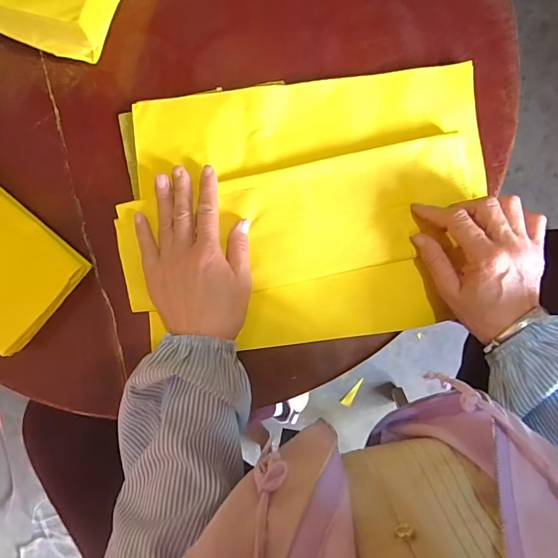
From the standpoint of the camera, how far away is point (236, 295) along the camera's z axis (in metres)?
0.374

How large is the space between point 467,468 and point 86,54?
0.505 meters

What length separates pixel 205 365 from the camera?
1.099 ft

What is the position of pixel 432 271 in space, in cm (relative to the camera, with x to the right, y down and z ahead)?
(14.7, -0.7, 40.2)

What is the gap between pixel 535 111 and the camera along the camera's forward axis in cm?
93.2

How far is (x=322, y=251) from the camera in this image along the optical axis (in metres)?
0.413

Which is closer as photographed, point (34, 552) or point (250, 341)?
point (250, 341)

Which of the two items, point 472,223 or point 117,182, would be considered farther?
point 117,182

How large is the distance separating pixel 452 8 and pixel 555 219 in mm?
717

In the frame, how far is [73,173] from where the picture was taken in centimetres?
42.0

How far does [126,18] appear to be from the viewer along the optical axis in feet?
1.420

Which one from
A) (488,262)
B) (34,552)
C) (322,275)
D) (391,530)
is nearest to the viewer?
(391,530)

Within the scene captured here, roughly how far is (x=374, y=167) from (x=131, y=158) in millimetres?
253

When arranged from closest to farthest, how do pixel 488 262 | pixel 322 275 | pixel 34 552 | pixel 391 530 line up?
pixel 391 530 → pixel 488 262 → pixel 322 275 → pixel 34 552

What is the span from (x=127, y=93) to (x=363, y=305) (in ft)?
1.106

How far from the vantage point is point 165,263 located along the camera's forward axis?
15.20 inches

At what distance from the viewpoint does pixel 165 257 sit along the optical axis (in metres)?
0.387

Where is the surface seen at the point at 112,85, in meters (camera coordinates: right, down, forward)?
(-0.182, -0.210, 0.433)

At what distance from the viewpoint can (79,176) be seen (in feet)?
1.380

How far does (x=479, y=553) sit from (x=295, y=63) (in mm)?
443

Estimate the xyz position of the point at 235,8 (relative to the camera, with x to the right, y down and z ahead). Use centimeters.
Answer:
(-4.8, -29.7, 43.8)

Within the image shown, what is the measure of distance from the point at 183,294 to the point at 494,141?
36.2 cm

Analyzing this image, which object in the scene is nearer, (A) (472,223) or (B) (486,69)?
(A) (472,223)
